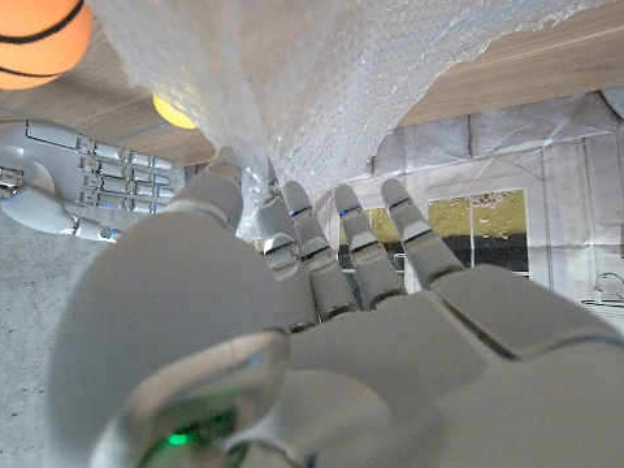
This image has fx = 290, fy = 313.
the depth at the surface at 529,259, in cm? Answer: 43.5 centimetres.
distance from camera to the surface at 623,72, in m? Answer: The depth is 0.386 metres.
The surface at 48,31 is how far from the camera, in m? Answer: The depth is 0.170 metres.
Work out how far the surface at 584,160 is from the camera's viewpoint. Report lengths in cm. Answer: It's about 43.0 centimetres away.
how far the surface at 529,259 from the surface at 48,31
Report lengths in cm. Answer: About 56.5 centimetres.
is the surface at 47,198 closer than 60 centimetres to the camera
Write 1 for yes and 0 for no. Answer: 1
